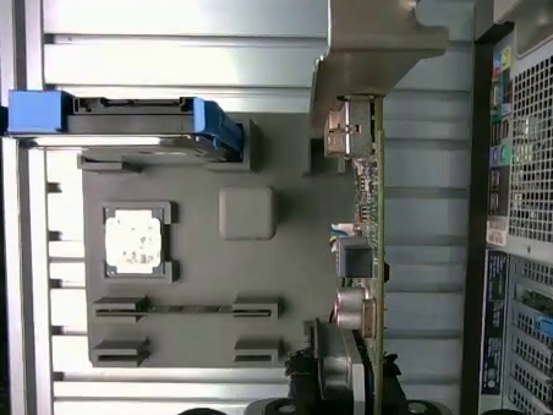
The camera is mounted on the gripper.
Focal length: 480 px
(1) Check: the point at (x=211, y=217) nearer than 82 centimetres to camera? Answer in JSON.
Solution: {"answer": true}
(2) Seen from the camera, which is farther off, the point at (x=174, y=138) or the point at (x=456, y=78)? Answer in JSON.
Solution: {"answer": "point at (x=456, y=78)"}
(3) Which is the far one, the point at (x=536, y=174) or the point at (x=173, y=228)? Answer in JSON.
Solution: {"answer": "point at (x=173, y=228)"}
